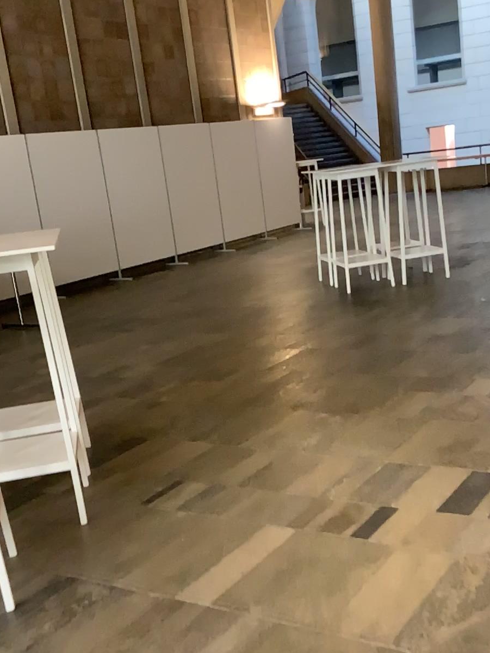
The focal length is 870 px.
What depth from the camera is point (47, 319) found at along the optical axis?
3756 mm

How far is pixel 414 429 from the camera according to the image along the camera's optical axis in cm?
430

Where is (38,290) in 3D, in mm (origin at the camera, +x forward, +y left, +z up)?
(3754, 879, 151)

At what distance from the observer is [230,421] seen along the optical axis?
15.6 feet

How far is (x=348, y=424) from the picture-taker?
14.7ft

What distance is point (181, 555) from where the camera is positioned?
325 cm

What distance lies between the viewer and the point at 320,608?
2.73 m

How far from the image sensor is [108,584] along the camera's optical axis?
3.10 meters

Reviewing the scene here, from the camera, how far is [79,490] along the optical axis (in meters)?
3.85

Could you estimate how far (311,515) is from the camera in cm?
346

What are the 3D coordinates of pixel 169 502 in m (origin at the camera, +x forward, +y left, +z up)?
(3.77, 0.33, -0.77)
